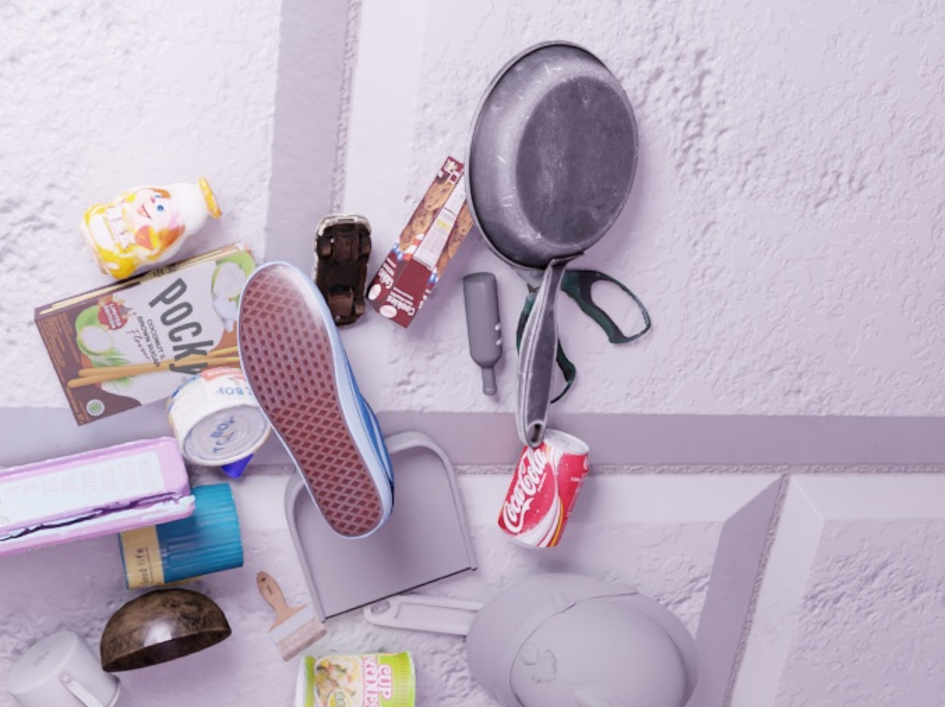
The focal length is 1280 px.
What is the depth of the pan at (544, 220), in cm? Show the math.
Edges: (633, 109), (518, 435)
Actual size: about 29.8 cm
Size in the image = sqrt((633 - 518)^2 + (435 - 109)^2) = 346 px
Depth = focal length * actual size / size in the image = 1280 * 29.8 / 346 = 110.2 cm
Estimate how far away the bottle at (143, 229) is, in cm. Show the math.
Edges: (91, 250), (214, 195)
Actual size: about 10.9 cm
Size in the image = sqrt((214 - 91)^2 + (250 - 195)^2) = 135 px
Depth = focal length * actual size / size in the image = 1280 * 10.9 / 135 = 103.3 cm
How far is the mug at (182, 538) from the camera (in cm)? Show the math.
Edges: (119, 548), (239, 520)
Actual size: about 11.1 cm
Size in the image = sqrt((239 - 119)^2 + (548 - 520)^2) = 123 px
Depth = focal length * actual size / size in the image = 1280 * 11.1 / 123 = 115.5 cm
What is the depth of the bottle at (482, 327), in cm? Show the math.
Edges: (478, 272), (490, 397)
Actual size: about 11.4 cm
Size in the image = sqrt((490 - 478)^2 + (397 - 272)^2) = 126 px
Depth = focal length * actual size / size in the image = 1280 * 11.4 / 126 = 115.8 cm
